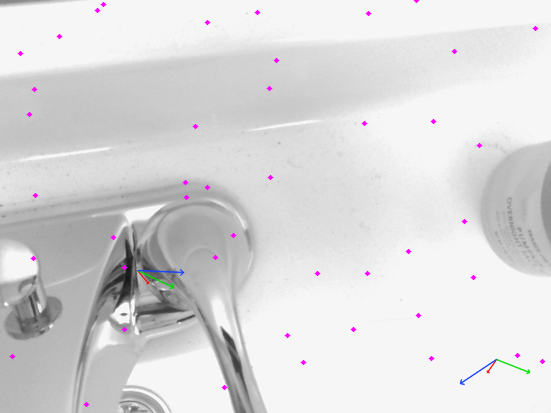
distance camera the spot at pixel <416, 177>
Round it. 7 in
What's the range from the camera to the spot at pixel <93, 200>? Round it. 6 in
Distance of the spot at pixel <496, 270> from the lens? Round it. 8 in
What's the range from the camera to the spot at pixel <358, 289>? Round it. 7 in
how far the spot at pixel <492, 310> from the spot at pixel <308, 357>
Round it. 3 in
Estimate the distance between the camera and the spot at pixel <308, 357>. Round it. 7 in
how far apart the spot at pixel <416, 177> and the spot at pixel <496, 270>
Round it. 2 in
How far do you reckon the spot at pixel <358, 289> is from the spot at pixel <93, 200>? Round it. 4 in
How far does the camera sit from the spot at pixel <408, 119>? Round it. 7 in
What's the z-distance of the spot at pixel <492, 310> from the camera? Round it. 8 in
